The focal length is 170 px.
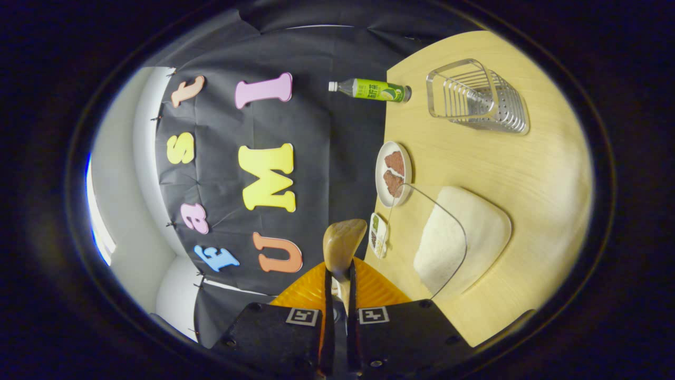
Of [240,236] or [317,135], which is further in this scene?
[240,236]

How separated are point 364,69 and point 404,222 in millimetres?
731

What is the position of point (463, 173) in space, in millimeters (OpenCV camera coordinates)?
(225, -42, 240)

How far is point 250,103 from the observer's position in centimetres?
61.1

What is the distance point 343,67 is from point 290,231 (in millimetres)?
939

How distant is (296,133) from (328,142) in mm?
151

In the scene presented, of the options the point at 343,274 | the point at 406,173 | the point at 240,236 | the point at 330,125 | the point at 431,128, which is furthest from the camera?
the point at 240,236

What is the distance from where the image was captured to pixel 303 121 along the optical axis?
0.672 m

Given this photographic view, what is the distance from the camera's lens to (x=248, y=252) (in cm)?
83.8

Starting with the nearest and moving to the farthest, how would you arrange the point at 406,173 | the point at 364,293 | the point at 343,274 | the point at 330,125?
the point at 364,293 → the point at 343,274 → the point at 406,173 → the point at 330,125

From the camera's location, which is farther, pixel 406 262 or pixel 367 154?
pixel 367 154

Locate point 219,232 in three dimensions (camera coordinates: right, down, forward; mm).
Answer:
(-709, 262, 811)

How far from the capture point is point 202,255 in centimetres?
85.0

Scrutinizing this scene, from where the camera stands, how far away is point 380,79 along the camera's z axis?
1.880 feet

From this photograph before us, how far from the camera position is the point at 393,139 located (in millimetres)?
536

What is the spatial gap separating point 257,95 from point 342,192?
0.680 metres

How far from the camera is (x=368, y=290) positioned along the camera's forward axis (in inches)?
3.48

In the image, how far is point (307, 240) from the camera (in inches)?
33.42

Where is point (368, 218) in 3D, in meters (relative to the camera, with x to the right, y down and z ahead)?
(0.161, 0.141, 0.851)

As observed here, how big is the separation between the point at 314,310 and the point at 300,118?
0.760 metres

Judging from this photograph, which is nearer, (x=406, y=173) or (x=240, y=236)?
(x=406, y=173)

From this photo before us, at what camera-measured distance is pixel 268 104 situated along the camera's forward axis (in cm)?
62.3

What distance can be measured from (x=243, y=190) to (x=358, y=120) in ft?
2.258
